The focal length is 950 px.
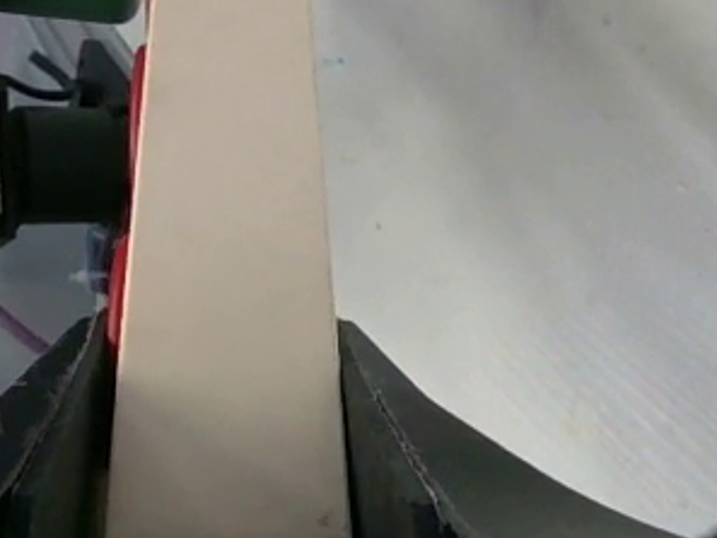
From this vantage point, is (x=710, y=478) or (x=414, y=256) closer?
(x=710, y=478)

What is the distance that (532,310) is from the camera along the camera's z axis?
0.270 meters

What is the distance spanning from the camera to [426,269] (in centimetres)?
31.0

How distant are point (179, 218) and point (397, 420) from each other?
0.162ft

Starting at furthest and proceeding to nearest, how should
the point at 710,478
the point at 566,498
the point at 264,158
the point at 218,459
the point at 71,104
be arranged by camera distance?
the point at 71,104
the point at 710,478
the point at 264,158
the point at 218,459
the point at 566,498

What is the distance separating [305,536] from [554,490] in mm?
36

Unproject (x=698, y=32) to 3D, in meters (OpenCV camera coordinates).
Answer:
(0.076, -0.053, 0.221)

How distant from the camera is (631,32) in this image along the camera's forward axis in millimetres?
237

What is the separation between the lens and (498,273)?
0.281m

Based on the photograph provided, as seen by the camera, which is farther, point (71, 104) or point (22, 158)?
point (71, 104)

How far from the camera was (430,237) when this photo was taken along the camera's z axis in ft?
1.005

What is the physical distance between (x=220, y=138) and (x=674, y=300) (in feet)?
0.430

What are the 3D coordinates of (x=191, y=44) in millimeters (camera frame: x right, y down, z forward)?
(-28, -38, 156)

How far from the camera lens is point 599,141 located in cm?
24.8

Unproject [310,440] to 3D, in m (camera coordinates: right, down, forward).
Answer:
(-0.006, 0.021, 0.117)

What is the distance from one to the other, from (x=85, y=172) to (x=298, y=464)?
37.7cm

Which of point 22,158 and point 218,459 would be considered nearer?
point 218,459

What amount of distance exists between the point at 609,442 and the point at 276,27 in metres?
0.145

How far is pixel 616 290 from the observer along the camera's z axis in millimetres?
246

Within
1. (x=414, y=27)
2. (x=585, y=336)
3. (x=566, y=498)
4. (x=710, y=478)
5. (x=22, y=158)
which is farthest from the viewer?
(x=22, y=158)

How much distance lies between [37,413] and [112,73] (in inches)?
18.06

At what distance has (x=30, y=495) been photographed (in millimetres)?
80

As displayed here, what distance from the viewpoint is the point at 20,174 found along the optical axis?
1.459 ft
